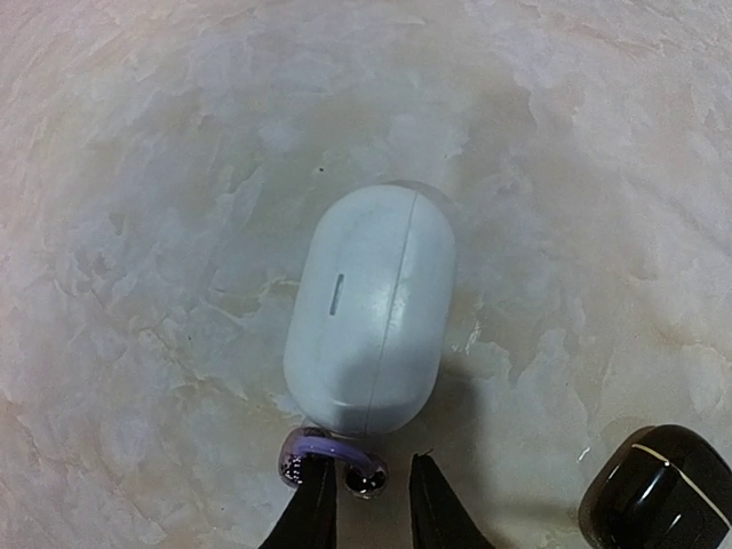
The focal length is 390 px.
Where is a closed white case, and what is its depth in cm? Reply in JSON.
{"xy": [370, 309], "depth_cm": 8.9}
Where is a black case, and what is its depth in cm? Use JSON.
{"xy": [658, 486], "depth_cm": 7.4}
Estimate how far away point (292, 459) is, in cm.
9.5
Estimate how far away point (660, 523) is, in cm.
7.0
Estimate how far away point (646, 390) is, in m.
0.099
